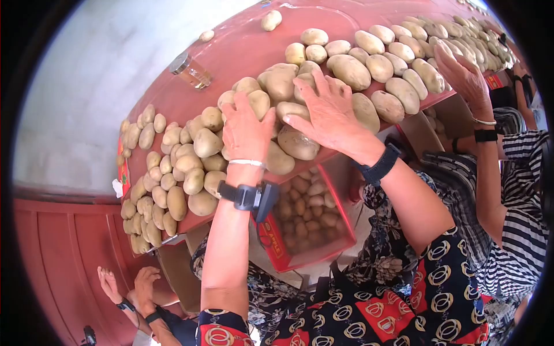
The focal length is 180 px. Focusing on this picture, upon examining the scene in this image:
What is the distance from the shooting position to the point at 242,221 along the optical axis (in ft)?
0.814

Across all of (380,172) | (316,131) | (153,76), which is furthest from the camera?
(153,76)

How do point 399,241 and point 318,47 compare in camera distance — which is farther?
point 318,47

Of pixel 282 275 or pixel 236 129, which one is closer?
pixel 236 129

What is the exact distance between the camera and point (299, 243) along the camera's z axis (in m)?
0.670

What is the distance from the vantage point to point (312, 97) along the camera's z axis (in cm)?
24.4

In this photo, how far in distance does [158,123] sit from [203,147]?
1.009ft

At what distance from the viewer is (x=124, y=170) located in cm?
57.4

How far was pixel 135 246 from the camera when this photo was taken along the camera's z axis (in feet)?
1.522

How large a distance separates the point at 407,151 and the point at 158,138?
97.9 centimetres

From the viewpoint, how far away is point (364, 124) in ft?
0.965

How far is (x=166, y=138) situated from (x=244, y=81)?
26.8cm

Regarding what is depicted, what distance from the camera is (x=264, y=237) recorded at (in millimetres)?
514

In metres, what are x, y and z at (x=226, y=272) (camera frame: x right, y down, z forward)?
(-0.080, 0.126, 0.224)

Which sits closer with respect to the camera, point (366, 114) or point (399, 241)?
point (399, 241)

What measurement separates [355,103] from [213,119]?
29.8 centimetres

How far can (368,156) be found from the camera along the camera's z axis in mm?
213

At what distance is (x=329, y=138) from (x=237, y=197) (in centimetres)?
15.1

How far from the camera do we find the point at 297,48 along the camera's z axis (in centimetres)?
33.3

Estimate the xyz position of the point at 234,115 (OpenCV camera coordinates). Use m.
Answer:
(-0.074, -0.107, 0.250)

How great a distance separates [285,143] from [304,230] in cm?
44.3

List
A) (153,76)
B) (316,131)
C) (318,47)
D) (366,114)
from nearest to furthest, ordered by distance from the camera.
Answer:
(316,131) → (366,114) → (318,47) → (153,76)

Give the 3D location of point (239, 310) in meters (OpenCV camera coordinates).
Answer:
(-0.062, 0.181, 0.202)
